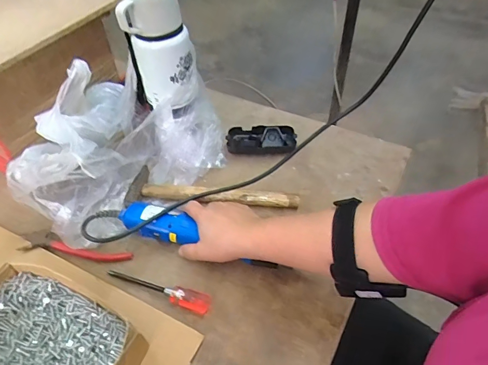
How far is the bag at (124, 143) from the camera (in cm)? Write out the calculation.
Edge pixels: (12, 195), (200, 77)
True size across the line of sight ≈ 31.7 cm
Size in the image = √((200 − 12)² + (195 − 77)²) = 222 px
Focal length ≈ 370 px
Distance from the camera = focal length × true size / size in the image = 370 × 31.7 / 222 = 52.8 cm
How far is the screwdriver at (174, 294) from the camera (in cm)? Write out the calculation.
Edge pixels: (109, 270), (207, 312)
True size across the line of sight ≈ 12.7 cm
Size in the image = √((207 − 109)² + (312 − 270)²) = 107 px
Distance from the camera = focal length × true size / size in the image = 370 × 12.7 / 107 = 43.9 cm
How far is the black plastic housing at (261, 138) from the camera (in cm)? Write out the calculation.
Edge pixels: (226, 140), (296, 140)
True size across the line of sight ≈ 11.3 cm
Size in the image = 296 − 226 = 70 px
Distance from the camera = focal length × true size / size in the image = 370 × 11.3 / 70 = 59.7 cm
